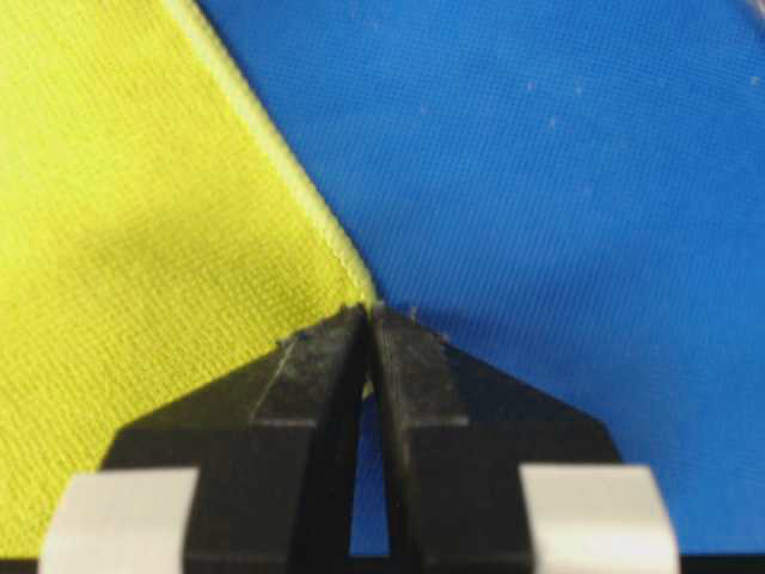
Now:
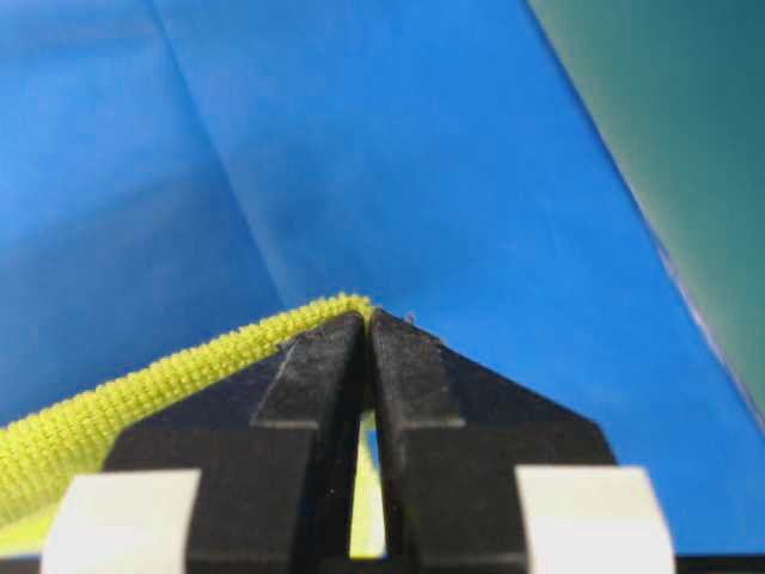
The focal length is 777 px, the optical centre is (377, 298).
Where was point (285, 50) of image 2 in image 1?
out of view
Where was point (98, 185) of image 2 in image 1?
out of view
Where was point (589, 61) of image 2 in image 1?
out of view
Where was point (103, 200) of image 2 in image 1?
out of view
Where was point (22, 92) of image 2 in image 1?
out of view
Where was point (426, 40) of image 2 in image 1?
out of view
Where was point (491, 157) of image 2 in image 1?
out of view
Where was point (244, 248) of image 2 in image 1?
out of view
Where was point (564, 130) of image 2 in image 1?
out of view
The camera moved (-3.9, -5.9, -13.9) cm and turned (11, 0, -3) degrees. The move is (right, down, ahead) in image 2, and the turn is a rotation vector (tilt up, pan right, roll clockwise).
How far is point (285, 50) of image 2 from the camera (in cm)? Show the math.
In image 1: out of view, so can't triangulate
Estimated depth ≈ 38.2 cm
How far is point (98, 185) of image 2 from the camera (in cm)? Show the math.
In image 1: out of view, so can't triangulate
Estimated depth ≈ 34.7 cm
